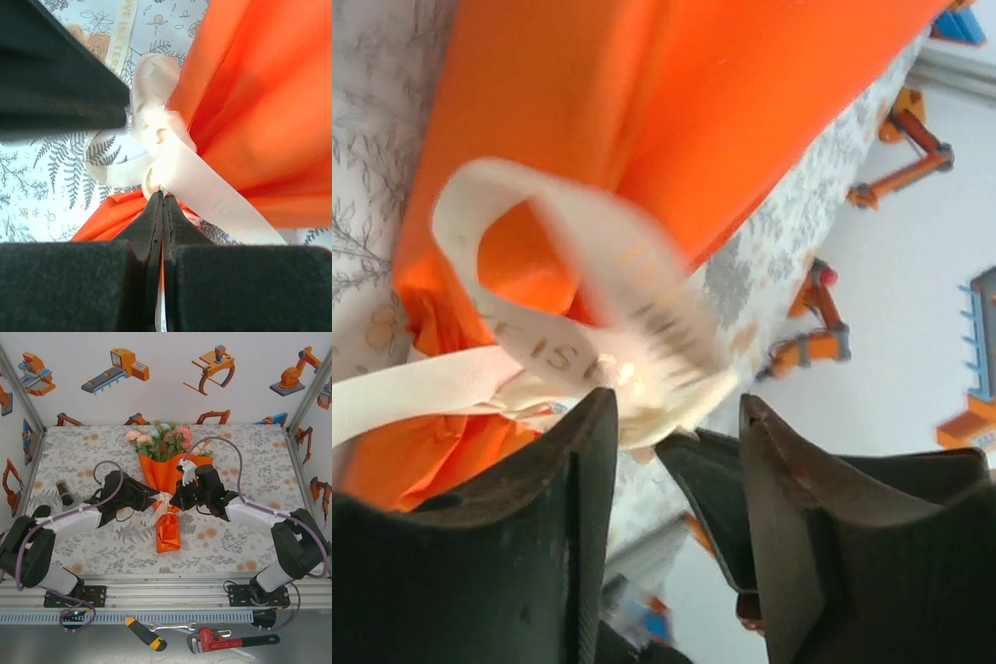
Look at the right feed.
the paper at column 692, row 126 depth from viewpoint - 0.194 meters
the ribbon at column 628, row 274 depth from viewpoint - 0.153 meters
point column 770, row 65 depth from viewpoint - 0.198 meters
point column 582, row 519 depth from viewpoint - 0.095 meters
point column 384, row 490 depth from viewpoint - 0.180 meters
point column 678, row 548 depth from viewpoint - 0.817 meters
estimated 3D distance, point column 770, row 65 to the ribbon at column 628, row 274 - 0.106 meters
